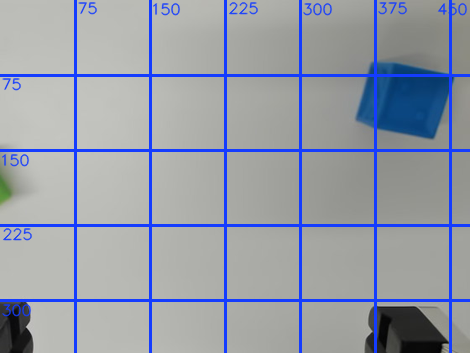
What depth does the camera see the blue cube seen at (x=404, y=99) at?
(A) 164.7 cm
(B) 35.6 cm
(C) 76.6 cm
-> B
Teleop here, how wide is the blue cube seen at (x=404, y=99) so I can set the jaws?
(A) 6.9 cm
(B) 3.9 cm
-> A
